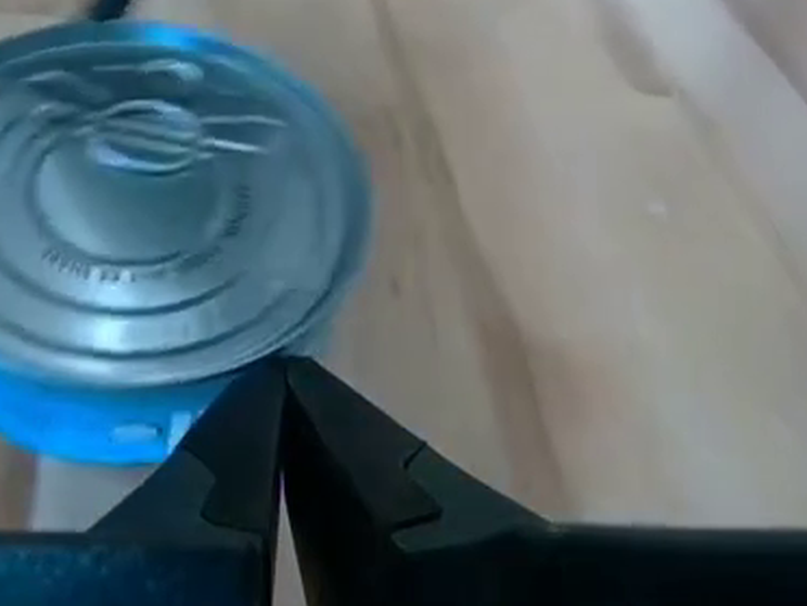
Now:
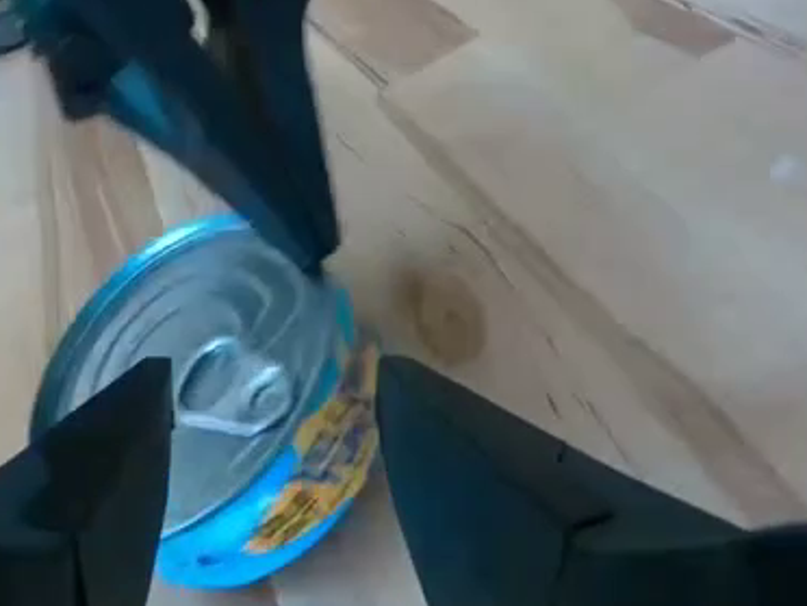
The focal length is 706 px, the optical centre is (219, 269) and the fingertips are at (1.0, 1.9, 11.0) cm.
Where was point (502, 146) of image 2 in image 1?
[452, 68]
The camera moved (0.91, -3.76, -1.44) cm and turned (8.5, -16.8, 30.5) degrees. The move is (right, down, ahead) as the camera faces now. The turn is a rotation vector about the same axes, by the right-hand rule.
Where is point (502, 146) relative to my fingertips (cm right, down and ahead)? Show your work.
Match in image 1: (452, 68)
Lens distortion: small
With the camera's turn undone = (452, 68) rotated by (-8.5, 16.8, -30.5) degrees = (559, 3)
Parallax in y = 3 - 146 = -143 px
Pixels from centre = 3 - 269 = -266 px
Depth = (focal length × move down - pixels from centre × move ahead) / parallax = (706 × (-3.76) - (-266) × (-1.44)) / (-143) = (-2654.56 - 383.04) / (-143) = -3037.6 / (-143) = 21.2 cm
Right of the camera = (x - centre x) × depth / focal length = (502 - 219) × 21.2 / 706 = 8.5 cm
Down from the camera = (y - centre y) × depth / focal length = (146 - 269) × 21.2 / 706 = -3.7 cm
Offset = (right, down, depth) - fingertips = (8.5, -3.7, 21.2) - (1.0, 1.9, 11.0) = (7.5, -5.6, 10.2) cm
Would closing now pinch that exact spot? no
